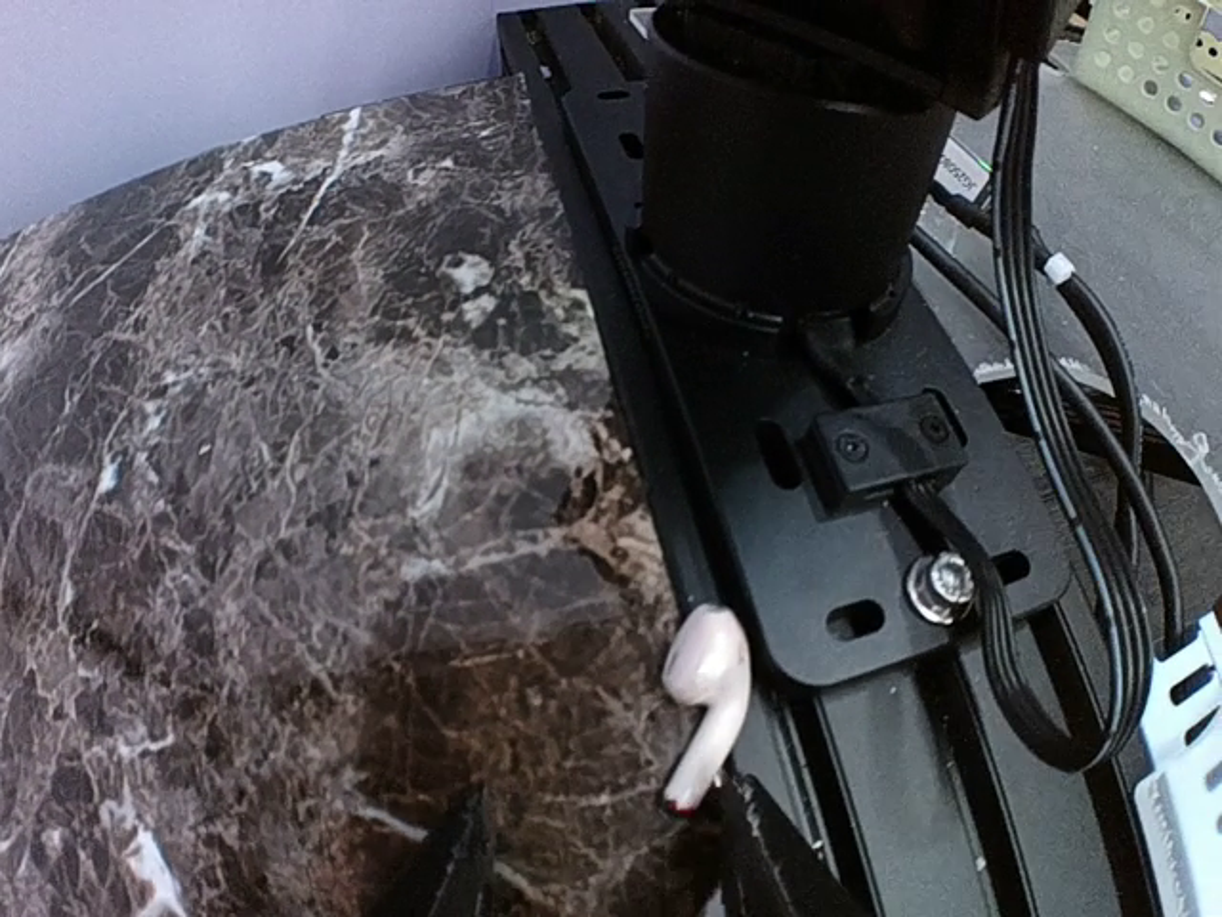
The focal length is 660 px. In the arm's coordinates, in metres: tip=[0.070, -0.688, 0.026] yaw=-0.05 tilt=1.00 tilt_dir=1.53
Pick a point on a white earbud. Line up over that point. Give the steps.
White earbud: pixel (707, 673)
Spot straight below the gripper: (611, 810)
Error right in the picture ~ 0.016 m
Error up in the picture ~ 0.021 m
Picture right, in the arm's axes = (cos(yaw), sin(yaw)) = (cos(-0.05), sin(-0.05)) = (0.999, -0.050)
Picture up, in the arm's axes = (-sin(yaw), cos(yaw)) = (0.050, 0.999)
Move = error right * picture right + error up * picture up = 0.016 * (0.999, -0.050) + 0.021 * (0.050, 0.999) = (0.017, 0.020) m
Target = tip + move = (0.070, -0.688) + (0.017, 0.020) = (0.087, -0.668) m
Length of the move = sqrt(0.017**2 + 0.020**2) = 0.026 m
Lined up before moving (within 0.02 m)? 0.026 >= 0.02, so no
